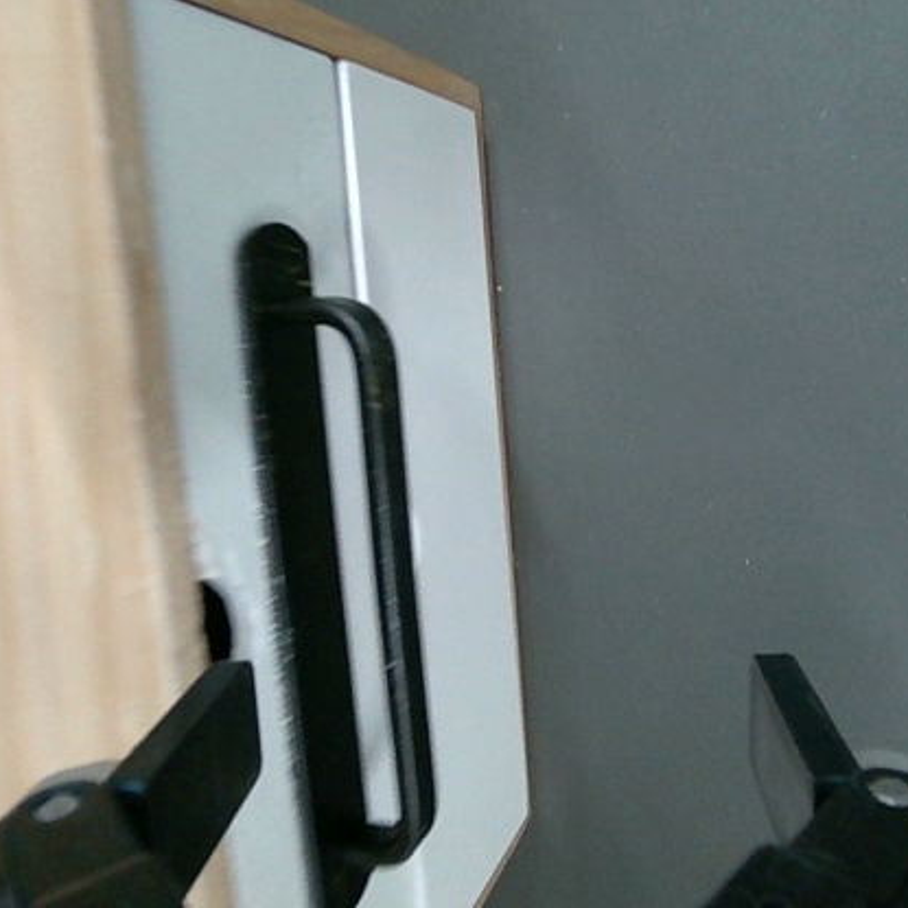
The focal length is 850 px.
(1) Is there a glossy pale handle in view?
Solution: No.
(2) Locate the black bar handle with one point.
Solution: (397, 580)
